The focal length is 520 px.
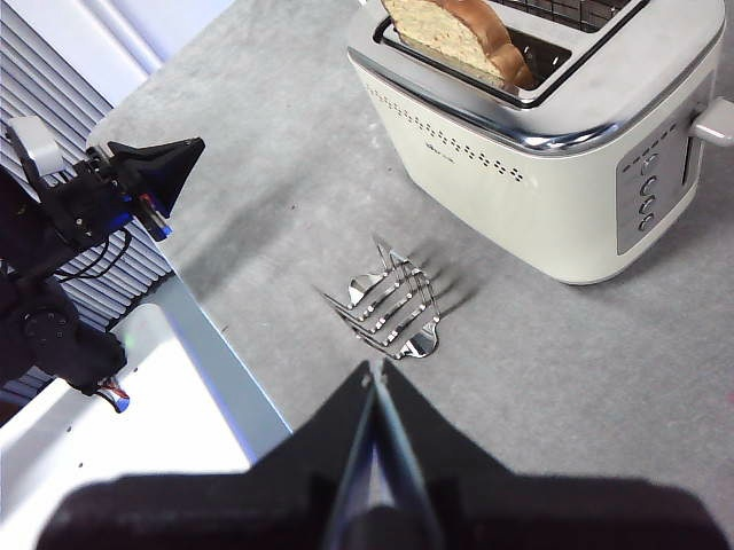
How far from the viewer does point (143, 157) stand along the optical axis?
1.602 feet

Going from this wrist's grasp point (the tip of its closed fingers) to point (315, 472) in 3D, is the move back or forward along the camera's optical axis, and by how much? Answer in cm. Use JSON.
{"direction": "back", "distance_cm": 4.5}

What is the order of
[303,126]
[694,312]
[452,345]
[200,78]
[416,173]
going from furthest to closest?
1. [200,78]
2. [303,126]
3. [416,173]
4. [452,345]
5. [694,312]

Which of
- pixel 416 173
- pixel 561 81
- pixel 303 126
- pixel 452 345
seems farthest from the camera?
pixel 303 126

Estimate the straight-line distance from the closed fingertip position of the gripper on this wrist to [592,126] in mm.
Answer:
220

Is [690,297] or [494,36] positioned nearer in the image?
[494,36]

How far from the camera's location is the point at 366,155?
59.5 cm

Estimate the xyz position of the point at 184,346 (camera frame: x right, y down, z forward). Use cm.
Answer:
(-20.3, 7.8, 54.8)

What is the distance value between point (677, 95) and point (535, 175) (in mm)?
84

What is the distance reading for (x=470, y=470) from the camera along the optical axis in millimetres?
80

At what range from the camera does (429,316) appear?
463 mm

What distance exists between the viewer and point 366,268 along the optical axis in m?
0.52

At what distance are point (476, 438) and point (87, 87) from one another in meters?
1.37

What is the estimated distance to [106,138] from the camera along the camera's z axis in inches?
32.84

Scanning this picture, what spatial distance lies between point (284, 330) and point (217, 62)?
20.61 inches

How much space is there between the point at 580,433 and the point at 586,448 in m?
0.01

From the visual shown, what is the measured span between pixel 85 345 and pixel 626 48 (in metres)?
0.52

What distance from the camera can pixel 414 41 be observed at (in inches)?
14.38

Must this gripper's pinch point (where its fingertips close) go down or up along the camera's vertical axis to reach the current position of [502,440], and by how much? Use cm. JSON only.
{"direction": "down", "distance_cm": 9.6}

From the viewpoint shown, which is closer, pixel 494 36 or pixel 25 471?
pixel 494 36

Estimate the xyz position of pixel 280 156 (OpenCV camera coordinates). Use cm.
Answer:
(-12.0, -14.8, 65.1)

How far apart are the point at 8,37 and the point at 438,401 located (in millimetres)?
1325

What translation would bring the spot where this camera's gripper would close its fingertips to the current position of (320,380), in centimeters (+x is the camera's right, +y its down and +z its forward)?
(-5.2, 6.9, 34.9)

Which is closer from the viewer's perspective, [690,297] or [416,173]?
[690,297]

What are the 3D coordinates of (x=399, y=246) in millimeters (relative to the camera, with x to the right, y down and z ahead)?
(23, -26, 514)

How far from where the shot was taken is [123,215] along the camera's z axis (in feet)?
1.57

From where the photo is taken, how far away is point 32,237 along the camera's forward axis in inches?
17.00
